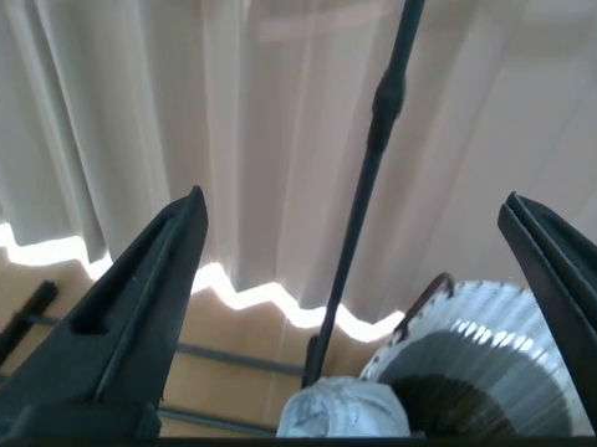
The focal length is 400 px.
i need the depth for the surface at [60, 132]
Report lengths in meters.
0.869 meters.
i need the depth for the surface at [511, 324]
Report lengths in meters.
0.751 meters.
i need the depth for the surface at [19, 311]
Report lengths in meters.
0.985 meters.
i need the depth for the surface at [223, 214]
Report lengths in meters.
1.040 meters.
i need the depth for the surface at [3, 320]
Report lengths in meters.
0.973 meters.
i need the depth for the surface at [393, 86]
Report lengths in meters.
0.421 meters.
